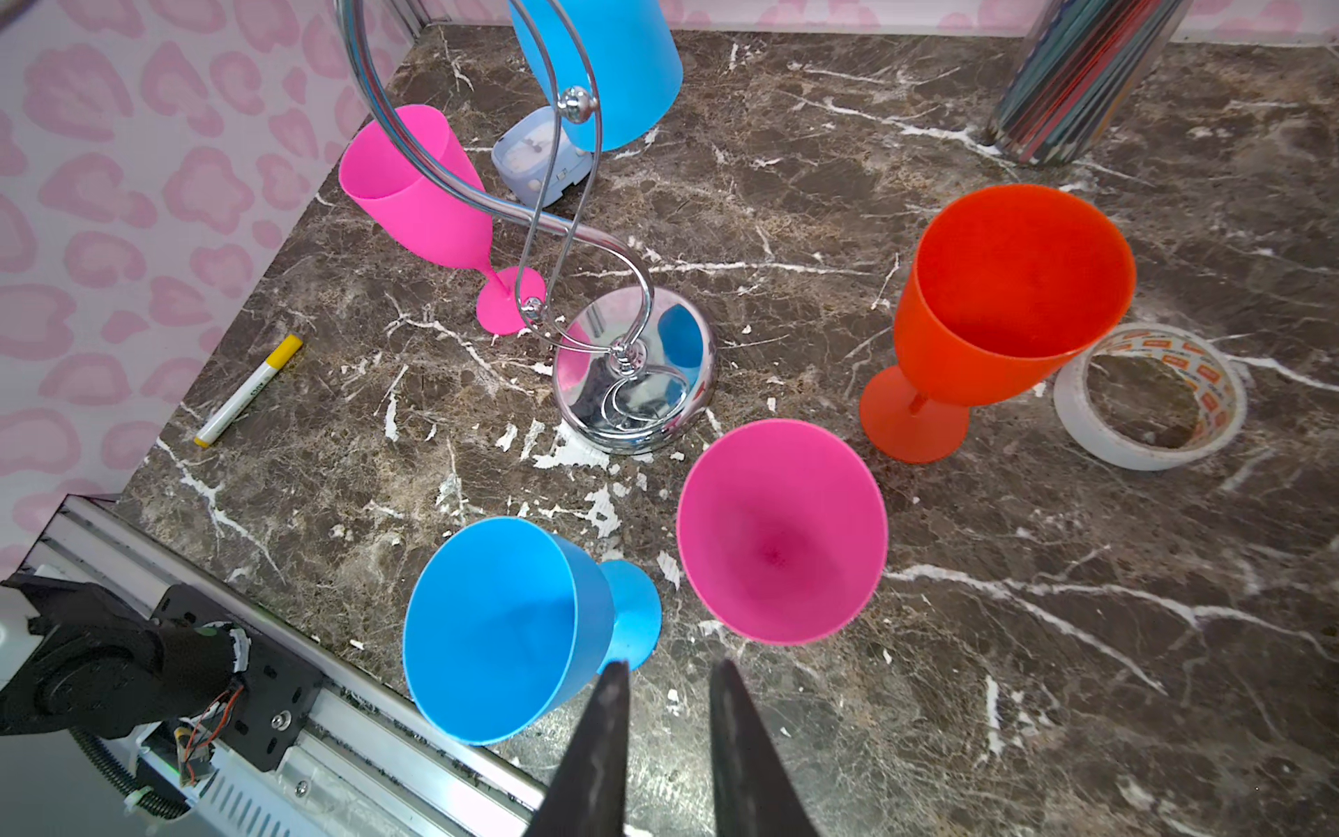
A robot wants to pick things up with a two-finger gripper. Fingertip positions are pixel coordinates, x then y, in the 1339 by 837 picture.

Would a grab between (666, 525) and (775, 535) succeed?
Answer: Yes

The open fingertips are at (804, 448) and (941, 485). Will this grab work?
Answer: No

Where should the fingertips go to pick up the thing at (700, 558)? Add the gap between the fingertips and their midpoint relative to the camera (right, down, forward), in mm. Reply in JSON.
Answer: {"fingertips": [[675, 561], [882, 594]], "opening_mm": 90, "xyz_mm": [48, 66, 210]}

